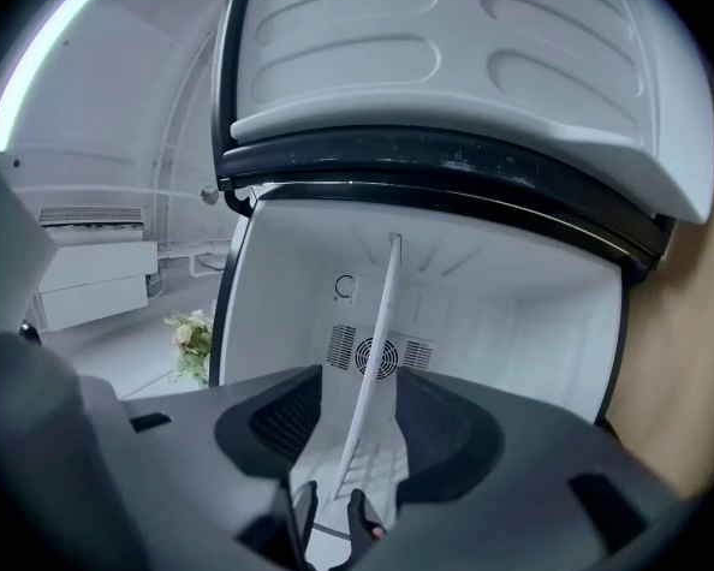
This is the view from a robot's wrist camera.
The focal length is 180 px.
Q: Tell me how far into the scene pixel <238, 321> sits, measured from the camera.
a: 26.7 centimetres
b: 18.4 centimetres
A: b
Q: Tell me how far into the scene pixel <470, 355> sits, measured from the camera.
a: 53.0 centimetres
b: 29.9 centimetres
A: b
Q: Tell me how far into the scene pixel <387, 434> sits, measured from the camera.
a: 135.8 centimetres
b: 281.0 centimetres
c: 65.6 centimetres
d: 31.7 centimetres
A: d
Q: Tell me how far into the scene pixel <465, 170> sits, measured from the camera.
a: 4.4 centimetres
b: 8.3 centimetres
A: b
